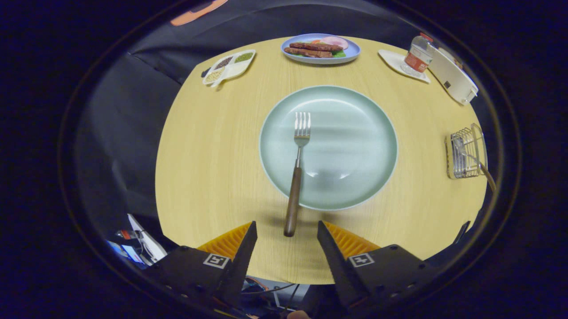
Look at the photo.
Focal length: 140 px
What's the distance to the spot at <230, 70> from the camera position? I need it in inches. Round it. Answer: About 11in.
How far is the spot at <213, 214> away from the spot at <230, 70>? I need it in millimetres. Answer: About 404mm.
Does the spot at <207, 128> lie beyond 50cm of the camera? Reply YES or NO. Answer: NO.
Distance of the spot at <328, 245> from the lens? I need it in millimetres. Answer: About 98mm.
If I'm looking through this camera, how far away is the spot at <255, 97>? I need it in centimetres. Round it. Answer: About 26cm.
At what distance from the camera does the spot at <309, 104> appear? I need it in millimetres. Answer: About 223mm.
